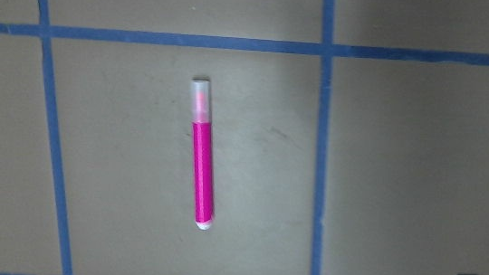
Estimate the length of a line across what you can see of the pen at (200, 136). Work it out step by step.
Actual size ≈ 14.0 cm
Edge pixels: (199, 79), (204, 229)
Size in pixels = √((204 - 199)² + (229 - 79)²) = 150 px
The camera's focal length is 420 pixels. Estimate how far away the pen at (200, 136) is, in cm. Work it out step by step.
Distance = focal length × actual size / size in pixels = 420 × 14.0 / 150 = 39.2 cm
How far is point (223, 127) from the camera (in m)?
0.377
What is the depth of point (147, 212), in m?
0.401
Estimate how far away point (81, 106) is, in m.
0.377
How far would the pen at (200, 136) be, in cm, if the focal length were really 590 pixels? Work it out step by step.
Distance = focal length × actual size / size in pixels = 590 × 14.0 / 150 = 55.1 cm
